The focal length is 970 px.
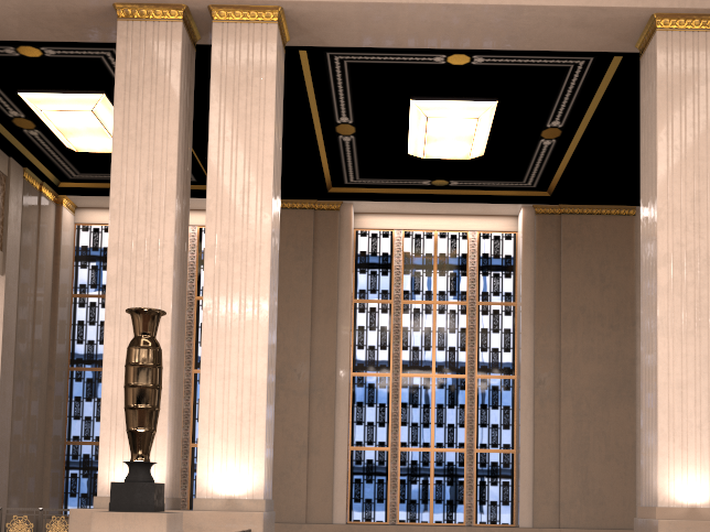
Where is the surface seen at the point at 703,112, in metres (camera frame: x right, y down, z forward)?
(3.72, -1.61, 10.60)

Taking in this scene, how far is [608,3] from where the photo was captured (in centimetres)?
1074

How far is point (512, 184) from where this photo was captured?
16.8 metres

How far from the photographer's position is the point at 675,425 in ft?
32.2

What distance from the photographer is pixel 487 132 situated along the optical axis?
1448 centimetres

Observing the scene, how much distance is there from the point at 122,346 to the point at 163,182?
1797 mm

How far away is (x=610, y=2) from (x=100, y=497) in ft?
24.4

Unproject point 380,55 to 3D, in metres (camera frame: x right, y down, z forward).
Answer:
(0.33, -2.52, 12.39)

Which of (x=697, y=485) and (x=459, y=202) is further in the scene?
(x=459, y=202)

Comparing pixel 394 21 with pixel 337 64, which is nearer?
pixel 394 21

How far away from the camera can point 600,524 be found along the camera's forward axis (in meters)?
16.0

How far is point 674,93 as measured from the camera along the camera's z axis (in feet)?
35.0

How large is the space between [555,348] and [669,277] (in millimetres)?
6745

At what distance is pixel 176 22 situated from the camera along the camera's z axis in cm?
1106

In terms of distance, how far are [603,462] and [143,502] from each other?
10.1 m

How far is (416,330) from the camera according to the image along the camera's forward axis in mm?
17598

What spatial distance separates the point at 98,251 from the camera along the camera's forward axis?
1816 centimetres

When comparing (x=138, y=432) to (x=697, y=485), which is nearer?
(x=138, y=432)

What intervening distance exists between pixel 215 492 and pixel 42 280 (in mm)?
8302

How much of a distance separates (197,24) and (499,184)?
6954mm

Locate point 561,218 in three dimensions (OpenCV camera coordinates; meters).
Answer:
(3.64, -0.82, 17.32)

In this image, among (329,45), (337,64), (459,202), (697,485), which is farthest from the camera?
(459,202)

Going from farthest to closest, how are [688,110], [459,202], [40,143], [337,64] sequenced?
1. [459,202]
2. [40,143]
3. [337,64]
4. [688,110]
